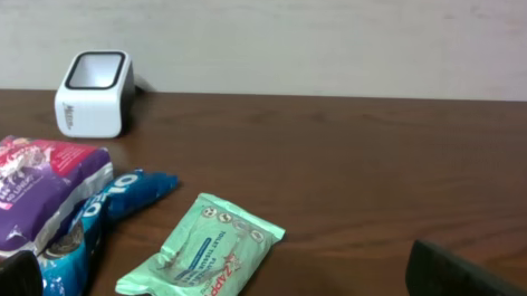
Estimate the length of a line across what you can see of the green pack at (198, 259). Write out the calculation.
Actual size: about 7.1 cm
Opposite edges: (168, 239), (242, 288)
Size in the image = sqrt((242 - 168)^2 + (288 - 239)^2) = 89 px
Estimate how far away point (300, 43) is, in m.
0.56
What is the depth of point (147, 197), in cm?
36.2
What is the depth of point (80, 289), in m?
0.27
